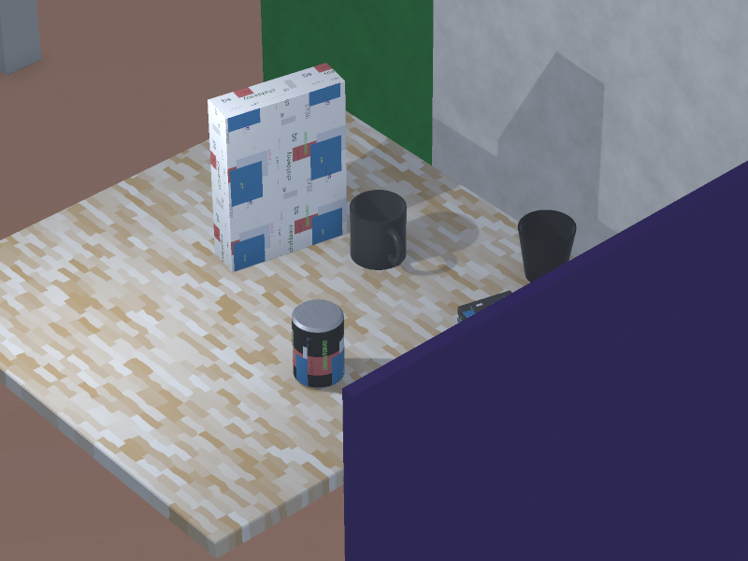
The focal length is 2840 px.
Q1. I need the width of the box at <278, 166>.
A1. My estimate is 0.2 metres.

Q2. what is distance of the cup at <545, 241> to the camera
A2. Somewhere near 4.3 metres.

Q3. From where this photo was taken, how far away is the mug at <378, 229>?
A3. Depth: 4.2 metres.

